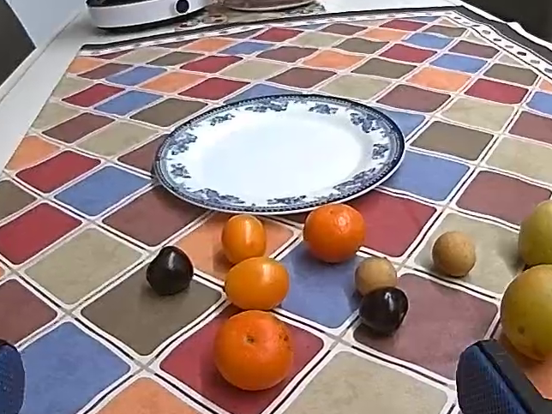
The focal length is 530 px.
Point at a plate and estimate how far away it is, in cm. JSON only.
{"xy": [272, 155], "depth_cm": 46.4}
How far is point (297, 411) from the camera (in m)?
0.244
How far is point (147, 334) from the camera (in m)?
0.299
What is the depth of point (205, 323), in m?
0.303
